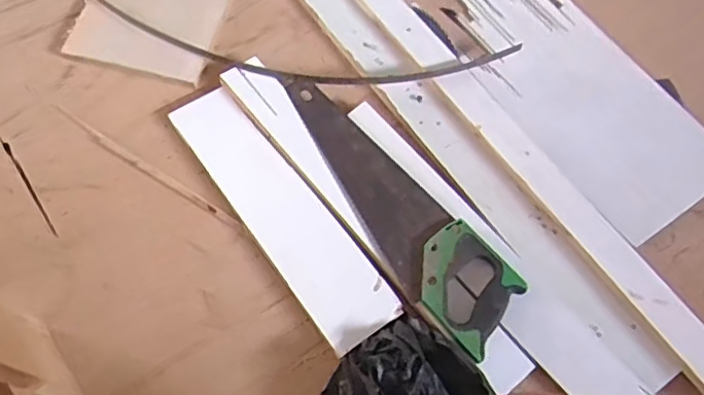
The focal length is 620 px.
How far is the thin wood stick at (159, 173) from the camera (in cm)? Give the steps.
Edges: (56, 109), (240, 225)
Actual size: about 29.9 cm
Size in the image = sqrt((240 - 56)^2 + (225 - 109)^2) = 218 px
Depth = focal length * actual size / size in the image = 620 * 29.9 / 218 = 85.0 cm
